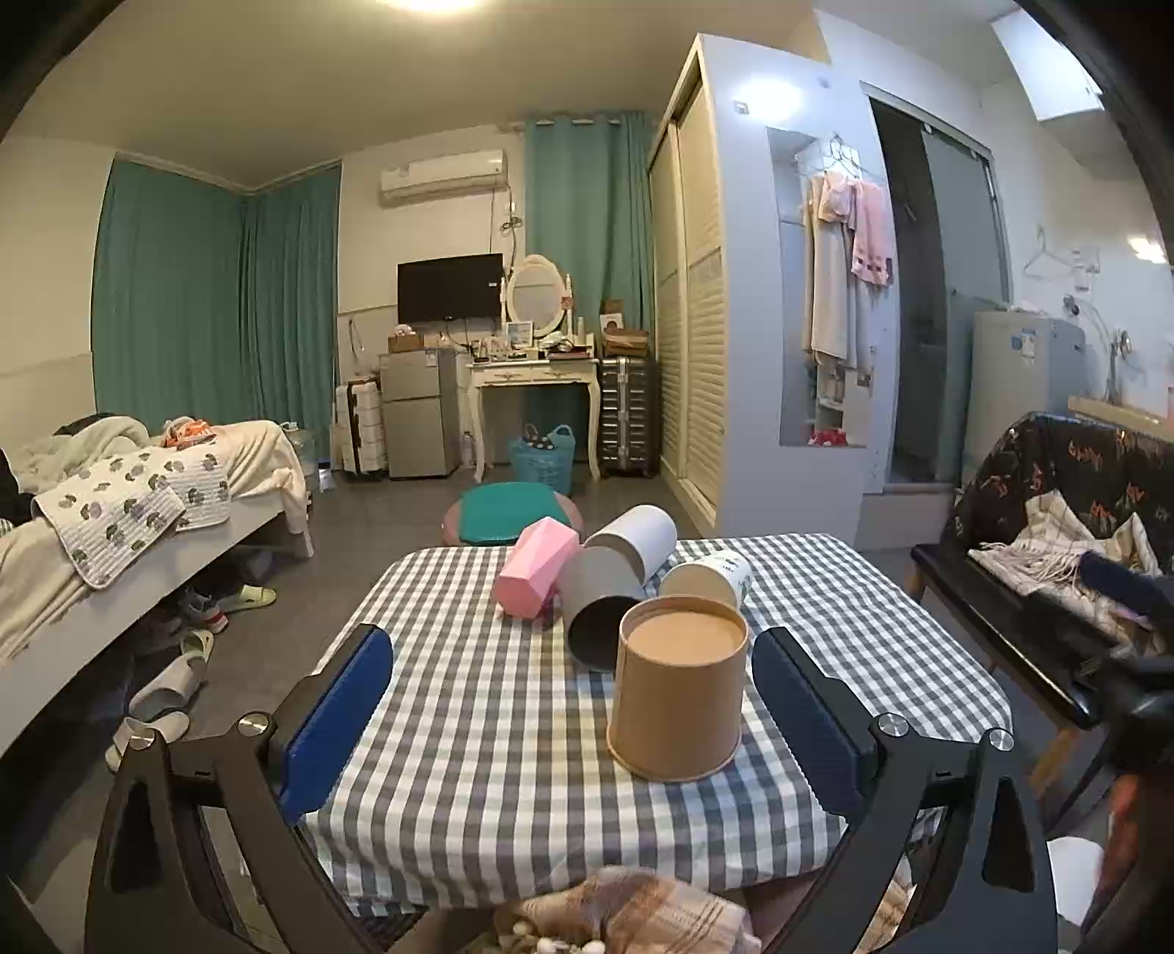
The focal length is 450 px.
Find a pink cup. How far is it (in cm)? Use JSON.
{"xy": [536, 566], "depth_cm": 40.6}
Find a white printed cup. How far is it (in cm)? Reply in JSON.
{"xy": [709, 580], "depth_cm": 34.5}
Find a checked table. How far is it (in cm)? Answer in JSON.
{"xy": [478, 705], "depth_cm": 29.5}
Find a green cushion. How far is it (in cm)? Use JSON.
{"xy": [507, 507], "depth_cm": 83.4}
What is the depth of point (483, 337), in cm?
279.5
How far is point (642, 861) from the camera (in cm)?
17.5
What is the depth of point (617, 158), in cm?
235.1
